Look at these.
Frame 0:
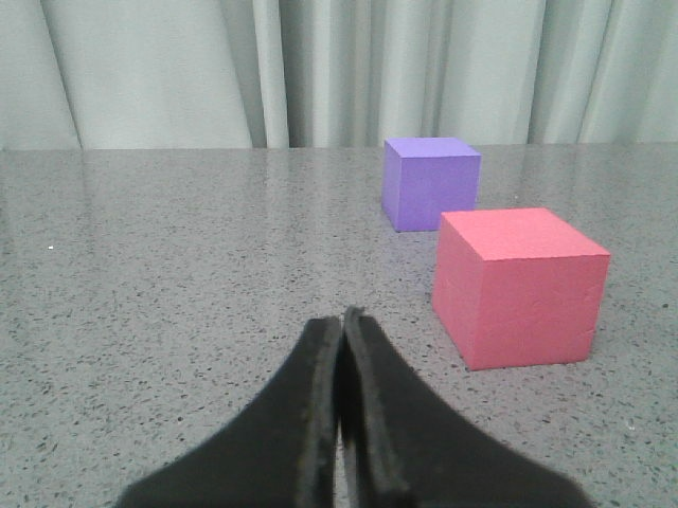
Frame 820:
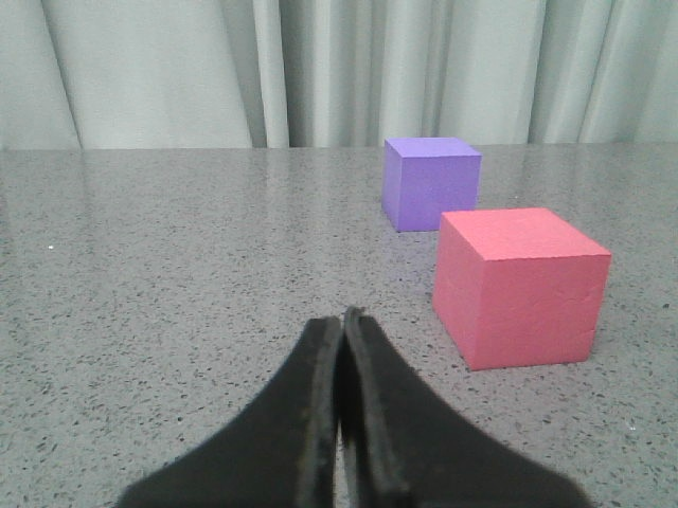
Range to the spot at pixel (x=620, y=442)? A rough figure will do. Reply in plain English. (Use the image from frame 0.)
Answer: The z-distance from the camera to the spot at pixel (x=620, y=442) is 21 cm.
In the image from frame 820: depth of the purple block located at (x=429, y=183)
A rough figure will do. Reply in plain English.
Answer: Looking through the camera, the purple block located at (x=429, y=183) is about 39 cm away.
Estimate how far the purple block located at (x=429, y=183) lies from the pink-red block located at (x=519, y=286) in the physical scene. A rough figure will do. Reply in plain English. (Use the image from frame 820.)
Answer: Measured point to point, the pink-red block located at (x=519, y=286) and the purple block located at (x=429, y=183) are 17 cm apart.
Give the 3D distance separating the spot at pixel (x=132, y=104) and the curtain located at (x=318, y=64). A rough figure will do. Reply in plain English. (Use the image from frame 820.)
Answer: As the crow flies, the spot at pixel (x=132, y=104) to the curtain located at (x=318, y=64) is 22 cm.
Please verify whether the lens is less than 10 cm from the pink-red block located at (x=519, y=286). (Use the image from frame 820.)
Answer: no
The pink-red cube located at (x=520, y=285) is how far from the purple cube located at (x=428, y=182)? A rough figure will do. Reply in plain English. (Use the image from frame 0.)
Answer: From the purple cube located at (x=428, y=182) to the pink-red cube located at (x=520, y=285) it is 17 cm.
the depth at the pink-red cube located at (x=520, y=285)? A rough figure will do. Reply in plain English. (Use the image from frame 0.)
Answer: The pink-red cube located at (x=520, y=285) is at a depth of 23 cm.
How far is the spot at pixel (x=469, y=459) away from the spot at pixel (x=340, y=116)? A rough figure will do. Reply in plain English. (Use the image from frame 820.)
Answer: Measured in 3D, the distance from the spot at pixel (x=469, y=459) to the spot at pixel (x=340, y=116) is 62 cm.
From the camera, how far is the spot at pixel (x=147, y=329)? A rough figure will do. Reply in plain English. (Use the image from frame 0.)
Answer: The spot at pixel (x=147, y=329) is at a depth of 27 cm.
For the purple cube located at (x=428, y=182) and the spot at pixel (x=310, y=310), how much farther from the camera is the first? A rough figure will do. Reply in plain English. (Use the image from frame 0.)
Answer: The purple cube located at (x=428, y=182) is farther from the camera than the spot at pixel (x=310, y=310) by 9 cm.
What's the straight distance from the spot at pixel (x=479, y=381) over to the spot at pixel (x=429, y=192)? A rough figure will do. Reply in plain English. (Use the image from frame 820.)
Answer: From the spot at pixel (x=479, y=381) to the spot at pixel (x=429, y=192) it is 18 cm.
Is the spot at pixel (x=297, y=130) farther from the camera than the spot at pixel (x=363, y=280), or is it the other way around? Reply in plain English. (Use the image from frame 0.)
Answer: Checking the spot at pixel (x=297, y=130) against the spot at pixel (x=363, y=280), the farther from the camera turns out to be the spot at pixel (x=297, y=130).
